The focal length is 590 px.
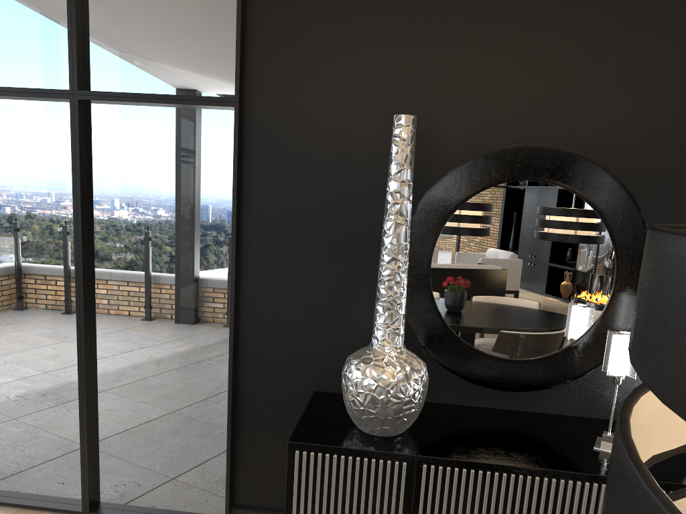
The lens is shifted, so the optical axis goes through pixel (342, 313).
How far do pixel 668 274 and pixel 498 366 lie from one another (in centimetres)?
248

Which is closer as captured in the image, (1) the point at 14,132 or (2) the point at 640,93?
(2) the point at 640,93

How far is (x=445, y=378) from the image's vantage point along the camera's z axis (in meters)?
2.70

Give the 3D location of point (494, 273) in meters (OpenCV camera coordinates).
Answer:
(0.65, -0.17, 2.56)

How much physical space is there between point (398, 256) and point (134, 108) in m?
1.39

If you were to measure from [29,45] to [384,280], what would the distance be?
192 cm

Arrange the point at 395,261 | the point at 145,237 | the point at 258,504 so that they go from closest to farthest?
the point at 395,261 → the point at 145,237 → the point at 258,504

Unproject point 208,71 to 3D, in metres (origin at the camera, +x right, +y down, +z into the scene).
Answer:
(-0.58, -1.05, 2.55)

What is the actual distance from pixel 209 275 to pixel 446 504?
144 centimetres

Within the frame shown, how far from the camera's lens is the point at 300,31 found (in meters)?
2.48

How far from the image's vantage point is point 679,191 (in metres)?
2.43

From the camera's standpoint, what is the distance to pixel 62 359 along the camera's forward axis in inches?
114

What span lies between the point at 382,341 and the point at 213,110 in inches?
50.0

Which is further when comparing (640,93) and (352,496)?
(640,93)

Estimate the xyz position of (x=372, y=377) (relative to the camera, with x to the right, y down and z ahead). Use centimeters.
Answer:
(11, 24, 219)

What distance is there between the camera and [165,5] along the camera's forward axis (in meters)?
2.52

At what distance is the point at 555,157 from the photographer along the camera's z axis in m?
2.43

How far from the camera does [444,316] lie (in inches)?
103

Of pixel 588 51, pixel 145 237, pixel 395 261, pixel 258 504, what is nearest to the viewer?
pixel 395 261

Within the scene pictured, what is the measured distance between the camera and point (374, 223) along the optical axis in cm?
260

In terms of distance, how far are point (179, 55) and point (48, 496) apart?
2273 mm

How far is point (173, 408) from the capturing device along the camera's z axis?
9.44 feet

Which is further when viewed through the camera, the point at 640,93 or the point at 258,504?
the point at 258,504
